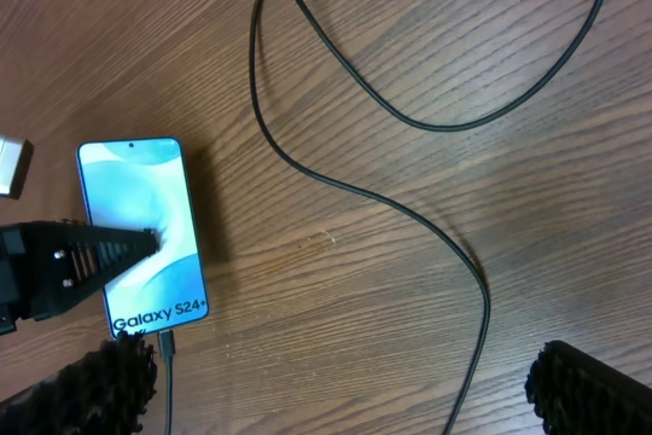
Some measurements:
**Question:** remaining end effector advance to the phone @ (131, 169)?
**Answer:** 22.3 cm

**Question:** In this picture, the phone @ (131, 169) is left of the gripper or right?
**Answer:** left

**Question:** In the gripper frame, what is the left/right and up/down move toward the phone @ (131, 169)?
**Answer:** left by 17.6 cm / down by 2.4 cm

